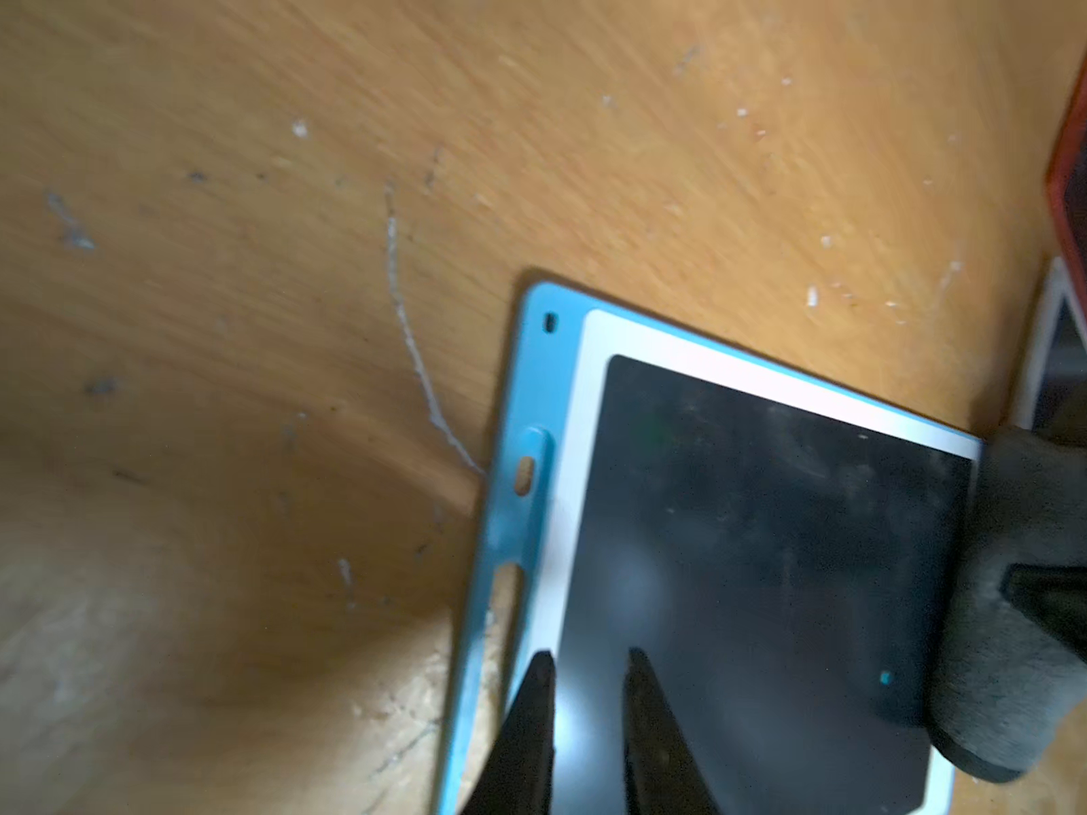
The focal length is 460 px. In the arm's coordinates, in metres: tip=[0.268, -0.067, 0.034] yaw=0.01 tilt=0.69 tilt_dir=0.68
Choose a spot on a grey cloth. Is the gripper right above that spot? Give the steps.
Grey cloth: pixel (1068, 504)
Spot straight below the gripper: (528, 621)
Offset right in the picture ≈ 0.228 m
Offset up in the picture ≈ 0.006 m
Picture right, in the arm's axes = (cos(yaw), sin(yaw)) = (cos(0.01), sin(0.01)) = (1.000, 0.010)
Picture up, in the arm's axes = (-sin(yaw), cos(yaw)) = (-0.010, 1.000)
Move = offset right × picture right + offset up × picture up = 0.228 × (1.000, 0.010) + 0.006 × (-0.010, 1.000) = (0.228, 0.008) m
Goal = tip + move = (0.268, -0.067) + (0.228, 0.008) = (0.496, -0.059) m
Distance to move = √(0.228² + 0.008²) = 0.228 m
Lined up (within 0.02 m)? 0.228 ≥ 0.02, so no
